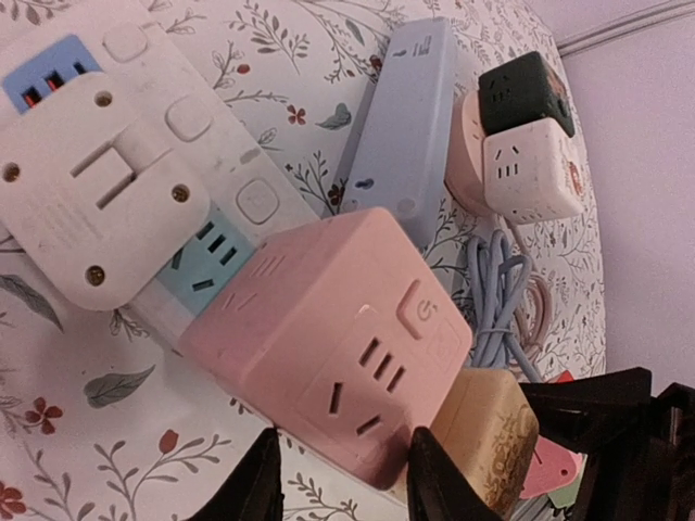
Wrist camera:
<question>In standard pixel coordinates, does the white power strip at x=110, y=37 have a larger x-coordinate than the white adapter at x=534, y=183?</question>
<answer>No.</answer>
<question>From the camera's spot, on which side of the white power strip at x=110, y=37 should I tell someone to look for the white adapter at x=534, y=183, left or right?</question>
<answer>Right.</answer>
